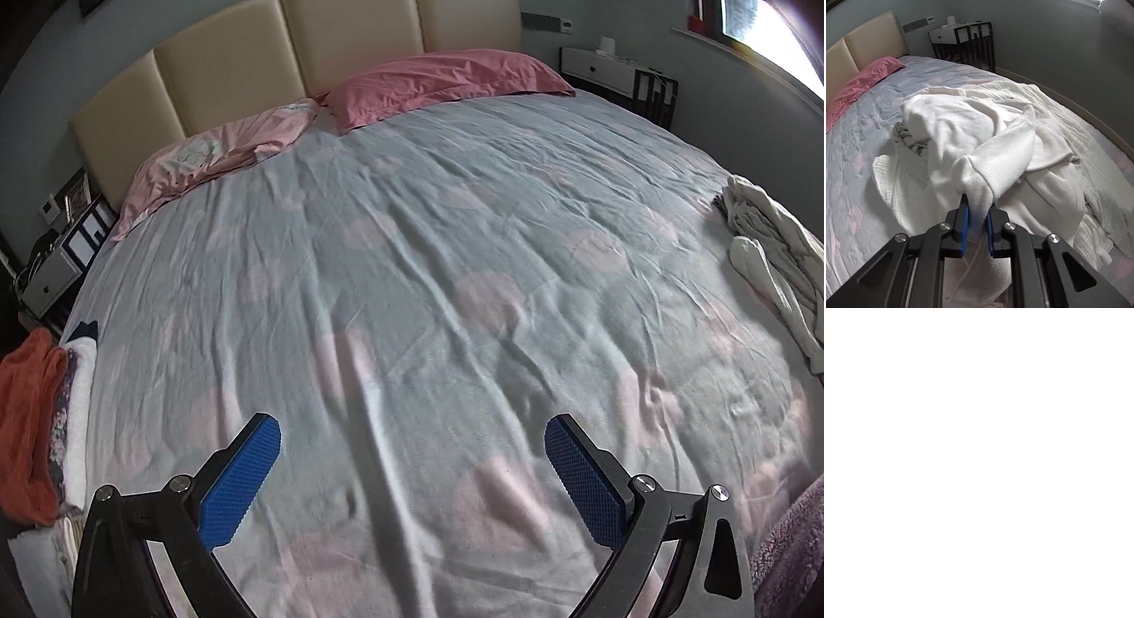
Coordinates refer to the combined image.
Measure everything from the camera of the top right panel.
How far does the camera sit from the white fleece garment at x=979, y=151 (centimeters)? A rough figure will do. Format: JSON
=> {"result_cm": 14}
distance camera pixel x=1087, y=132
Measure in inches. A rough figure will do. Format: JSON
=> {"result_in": 11}
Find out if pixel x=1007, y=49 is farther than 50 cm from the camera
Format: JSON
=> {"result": true}
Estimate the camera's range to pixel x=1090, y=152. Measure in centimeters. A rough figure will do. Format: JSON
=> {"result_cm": 25}
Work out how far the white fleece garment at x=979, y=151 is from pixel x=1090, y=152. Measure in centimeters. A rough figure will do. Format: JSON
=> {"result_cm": 27}
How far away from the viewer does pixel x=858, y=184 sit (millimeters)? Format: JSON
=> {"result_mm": 285}
